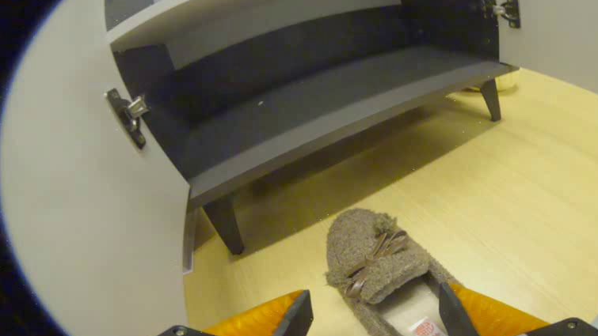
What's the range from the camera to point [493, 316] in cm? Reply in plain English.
The range from the camera to point [493, 316] is 7.0 centimetres.
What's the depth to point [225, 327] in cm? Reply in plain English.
The depth at point [225, 327] is 9.3 centimetres.
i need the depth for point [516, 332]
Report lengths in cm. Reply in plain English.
In camera coordinates, point [516, 332] has a depth of 5.1 centimetres.
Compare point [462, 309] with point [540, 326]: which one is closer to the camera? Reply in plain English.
Looking at point [462, 309] and point [540, 326], what sits nearer the lens is point [540, 326].
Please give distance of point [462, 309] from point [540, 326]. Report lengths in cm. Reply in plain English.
The 3D distance between point [462, 309] and point [540, 326] comes to 4.3 centimetres.
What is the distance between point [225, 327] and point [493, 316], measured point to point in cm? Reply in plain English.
The 3D distance between point [225, 327] and point [493, 316] comes to 12.5 centimetres.
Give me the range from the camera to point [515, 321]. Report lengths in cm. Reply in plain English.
The photo places point [515, 321] at a depth of 5.9 centimetres.
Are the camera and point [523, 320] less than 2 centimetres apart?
No.
